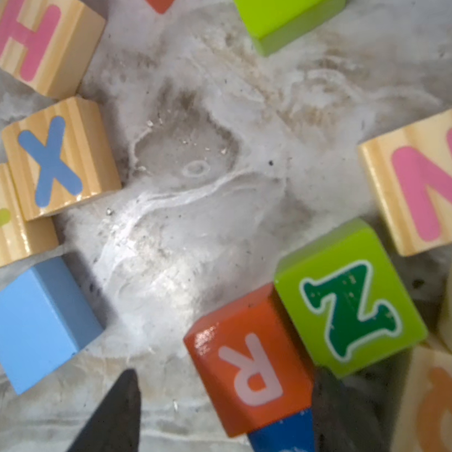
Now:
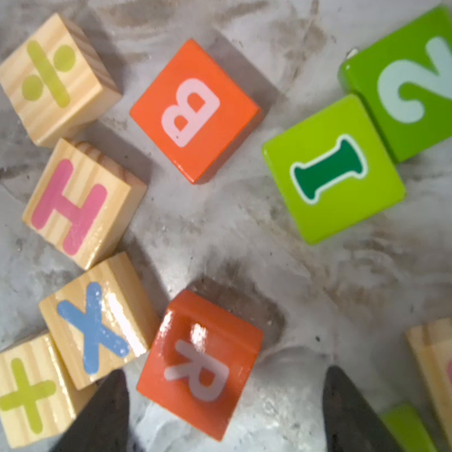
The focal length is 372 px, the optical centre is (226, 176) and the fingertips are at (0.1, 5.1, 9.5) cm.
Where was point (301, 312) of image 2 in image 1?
[254, 138]
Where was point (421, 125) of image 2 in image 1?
out of view
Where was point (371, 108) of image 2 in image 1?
out of view
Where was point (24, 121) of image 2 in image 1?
out of view
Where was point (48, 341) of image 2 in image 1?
[6, 170]
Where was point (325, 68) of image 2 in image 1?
out of view
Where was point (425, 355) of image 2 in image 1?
[371, 151]
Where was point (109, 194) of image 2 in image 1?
[63, 14]
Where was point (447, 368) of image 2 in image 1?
[391, 158]
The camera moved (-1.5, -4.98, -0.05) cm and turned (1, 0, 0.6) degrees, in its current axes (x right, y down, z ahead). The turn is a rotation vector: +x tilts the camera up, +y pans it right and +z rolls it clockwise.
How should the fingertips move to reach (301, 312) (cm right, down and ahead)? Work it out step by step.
In image 1: (254, 138)
Lens distortion: small
With the camera's turn undone = (254, 138) rotated by (-1, 0, -0.6) degrees = (254, 144)
Parallax in y = 144 − 312 = -168 px
Pixels from centre = 144 − 176 = -32 px
Depth = (focal length × move down − pixels from centre × move ahead) / parallax = (372 × (-4.98) − (-32) × (-0.05)) / (-168) = (-1852.56 − 1.6) / (-168) = -1854.16 / (-168) = 11.0 cm
Right of the camera ≈ 2.2 cm
Down from the camera ≈ 3.8 cm
Offset = (right, down, depth) − fingertips = (2.2, 3.8, 11.0) − (0.1, 5.1, 9.5) = (2.1, -1.3, 1.5) cm
If I closed now, would that point be between the fingertips? no
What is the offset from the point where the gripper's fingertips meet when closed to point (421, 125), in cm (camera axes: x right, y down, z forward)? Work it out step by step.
In image 1: out of view, so can't triangulate
Estimated depth ≈ 9.7 cm
Right of the camera = (x − centre x) × depth / focal length = (421 − 226) × 9.7 / 372 = 5.1 cm
Down from the camera = (y − centre y) × depth / focal length = (125 − 176) × 9.7 / 372 = -1.3 cm
Offset = (right, down, depth) − fingertips = (5.1, -1.3, 9.7) − (0.1, 5.1, 9.5) = (5.0, -6.4, 0.2) cm
If I closed now, would that point be between the fingertips? no
